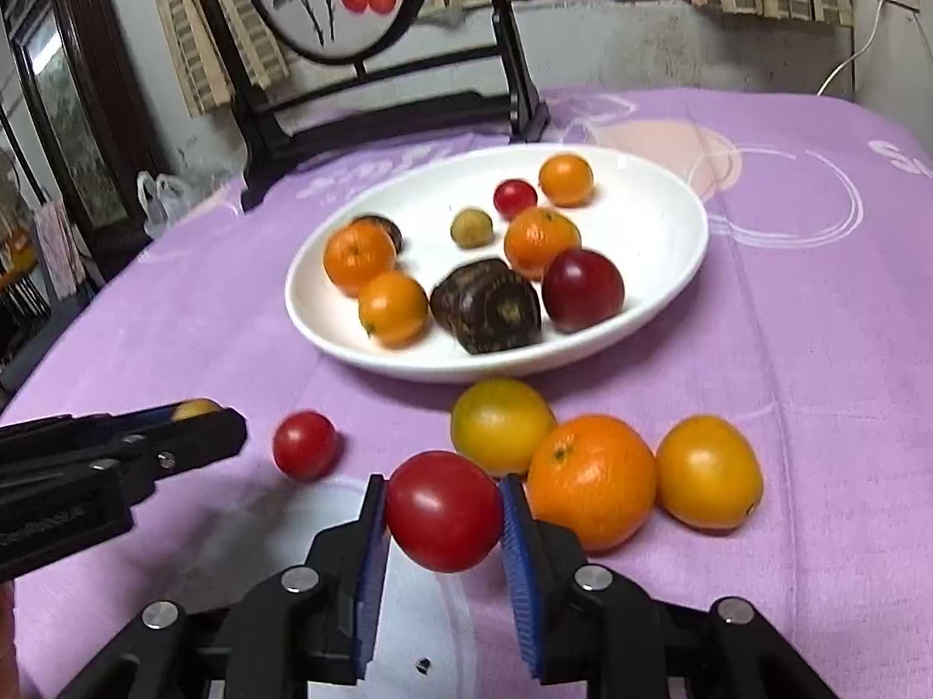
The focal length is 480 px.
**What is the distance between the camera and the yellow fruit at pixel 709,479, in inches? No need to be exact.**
about 5 in

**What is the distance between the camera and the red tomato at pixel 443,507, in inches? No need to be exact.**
about 4 in

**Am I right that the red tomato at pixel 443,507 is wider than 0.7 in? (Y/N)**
Y

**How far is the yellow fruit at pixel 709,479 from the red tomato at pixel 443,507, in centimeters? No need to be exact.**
about 9 cm

